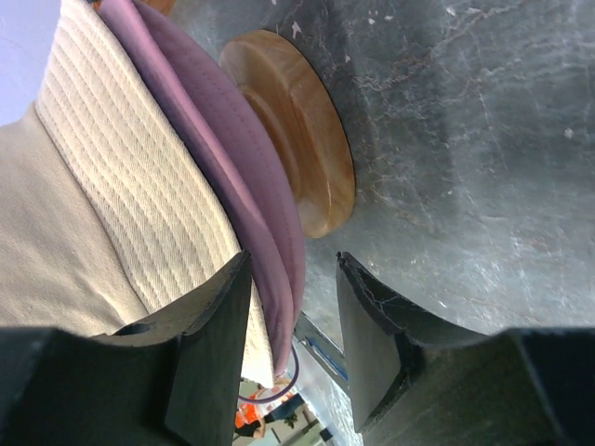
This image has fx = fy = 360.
If a zoomed-in crop is centered on the pink brim at (237,186) and I want it on the beige brim at (130,177) instead, which way do I slide the crop, right or left?
left
If we keep only the pixel columns to the right of the pink brim at (237,186)'s center, is the beige brim at (130,177)'s center kept?
no
